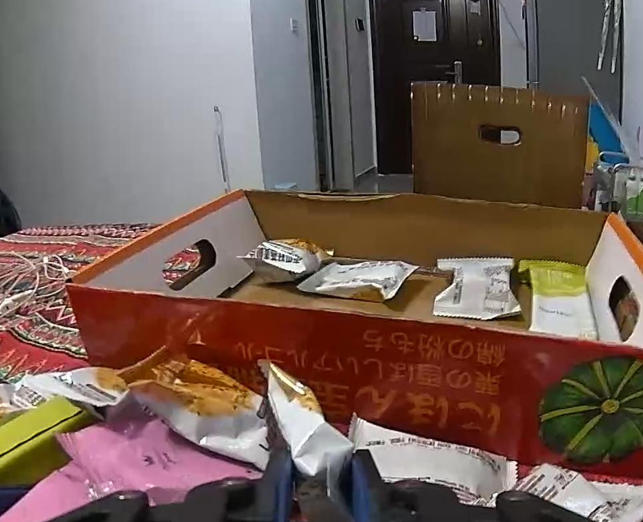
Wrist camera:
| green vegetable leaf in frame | No. |
